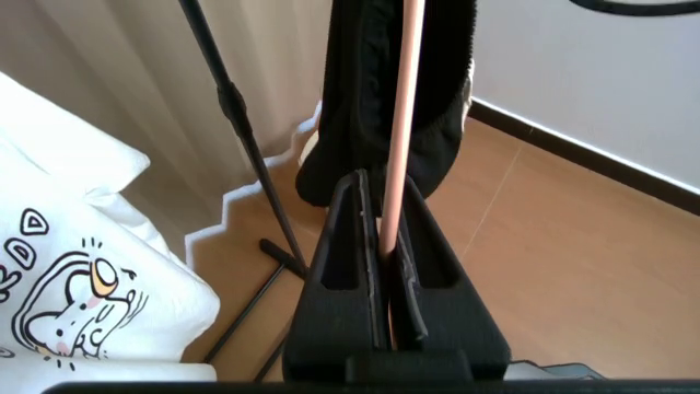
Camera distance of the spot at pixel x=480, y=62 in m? ~1.3 m.
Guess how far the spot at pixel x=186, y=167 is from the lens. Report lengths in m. ~1.0 m.
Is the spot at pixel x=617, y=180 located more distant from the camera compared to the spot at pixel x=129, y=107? Yes.
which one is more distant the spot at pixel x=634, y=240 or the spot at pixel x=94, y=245 The spot at pixel x=634, y=240.
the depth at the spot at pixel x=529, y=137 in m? ~1.4 m.
